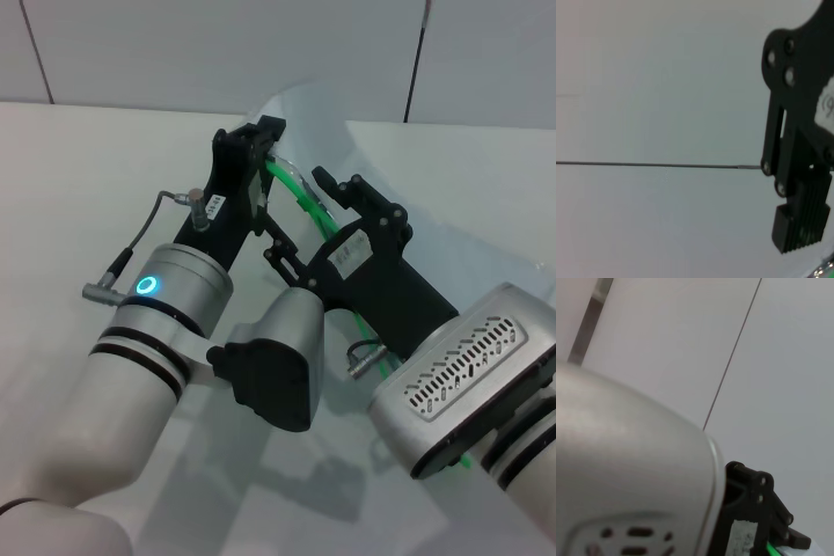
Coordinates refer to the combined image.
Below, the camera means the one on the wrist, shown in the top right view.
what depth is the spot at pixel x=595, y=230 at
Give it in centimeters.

Around 40.9 centimeters.

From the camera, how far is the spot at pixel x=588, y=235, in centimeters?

Around 40.8 centimeters.

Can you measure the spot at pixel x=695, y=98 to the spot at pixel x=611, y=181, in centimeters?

Around 14.0 centimeters.

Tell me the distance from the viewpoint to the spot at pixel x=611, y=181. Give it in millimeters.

Around 415 millimeters.

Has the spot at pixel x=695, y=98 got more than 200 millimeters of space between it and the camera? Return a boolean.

True

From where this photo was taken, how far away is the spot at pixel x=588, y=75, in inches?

Around 16.8 inches.

